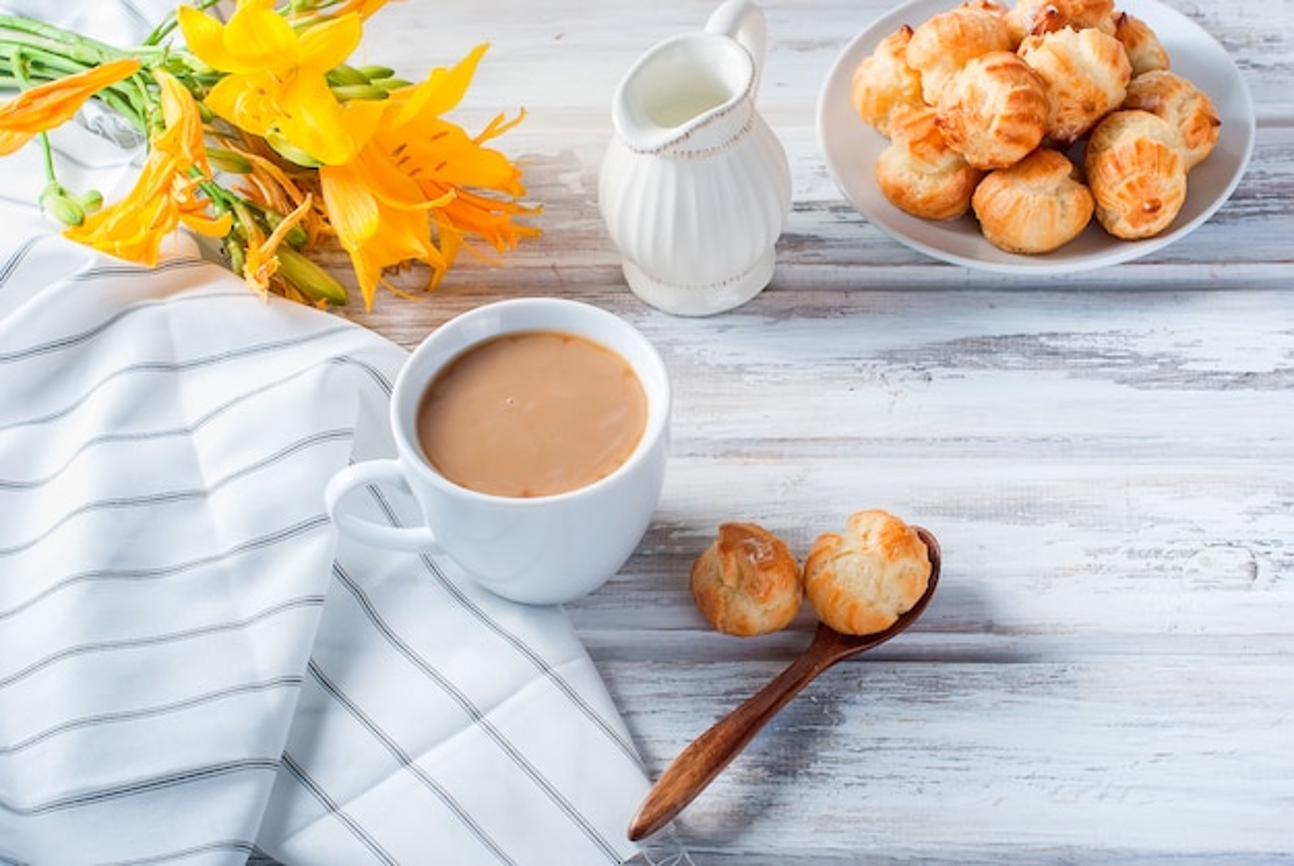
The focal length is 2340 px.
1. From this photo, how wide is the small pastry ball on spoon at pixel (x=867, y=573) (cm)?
4.2 cm.
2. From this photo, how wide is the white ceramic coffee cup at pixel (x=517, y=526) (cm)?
9.7 cm.
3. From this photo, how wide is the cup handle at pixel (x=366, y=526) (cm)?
2.6 cm.
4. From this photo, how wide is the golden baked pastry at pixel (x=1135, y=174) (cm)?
4.6 cm.
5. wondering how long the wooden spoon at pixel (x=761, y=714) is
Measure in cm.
13.0 cm.
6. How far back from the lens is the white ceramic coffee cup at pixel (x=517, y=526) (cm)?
72.8 cm.
